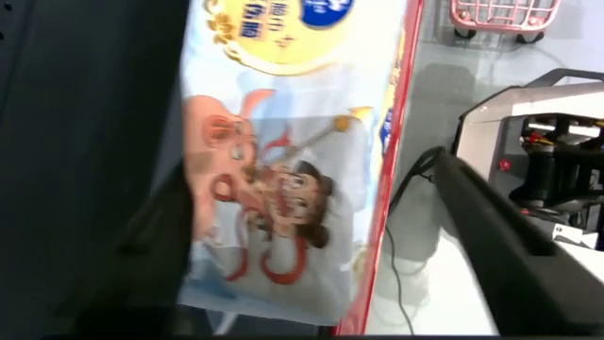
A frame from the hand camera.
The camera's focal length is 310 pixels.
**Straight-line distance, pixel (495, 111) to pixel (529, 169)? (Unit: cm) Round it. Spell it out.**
Seventeen centimetres.

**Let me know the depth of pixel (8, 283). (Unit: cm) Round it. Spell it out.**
Twenty-four centimetres.

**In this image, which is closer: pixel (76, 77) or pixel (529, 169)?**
Pixel (76, 77).

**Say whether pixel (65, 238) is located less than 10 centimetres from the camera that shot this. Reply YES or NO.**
NO.

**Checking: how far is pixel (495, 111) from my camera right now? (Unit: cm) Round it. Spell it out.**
Eighty centimetres.

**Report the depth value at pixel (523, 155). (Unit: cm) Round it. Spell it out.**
Seventy-nine centimetres.

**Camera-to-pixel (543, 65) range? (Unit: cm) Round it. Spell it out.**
Ninety-seven centimetres.

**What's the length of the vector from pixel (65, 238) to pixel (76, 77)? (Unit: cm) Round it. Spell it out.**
Thirteen centimetres.

